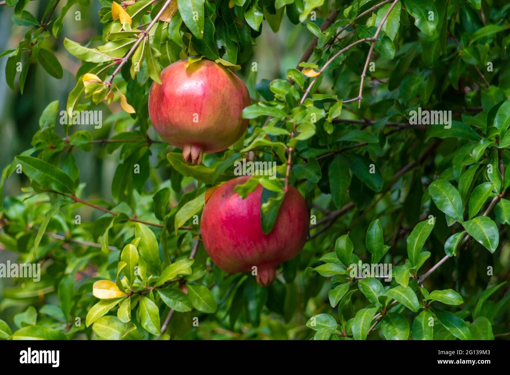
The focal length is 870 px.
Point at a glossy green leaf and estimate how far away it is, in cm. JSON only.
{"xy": [483, 232], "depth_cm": 62.0}
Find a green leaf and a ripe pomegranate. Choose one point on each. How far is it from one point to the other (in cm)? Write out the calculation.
Green leaf: pixel (45, 174), depth ≈ 78.3 cm
Ripe pomegranate: pixel (247, 233), depth ≈ 63.9 cm
Difference across the image ≈ 18.9 cm
Depth difference = 78.3 − 63.9 = 14.4 cm
Straight-line distance = √(difference across the image² + depth difference²) = √(18.9² + 14.4²) = 23.8 cm
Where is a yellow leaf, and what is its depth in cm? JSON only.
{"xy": [106, 290], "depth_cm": 67.7}
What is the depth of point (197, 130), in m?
0.632
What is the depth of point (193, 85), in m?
0.632
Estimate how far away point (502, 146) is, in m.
0.665
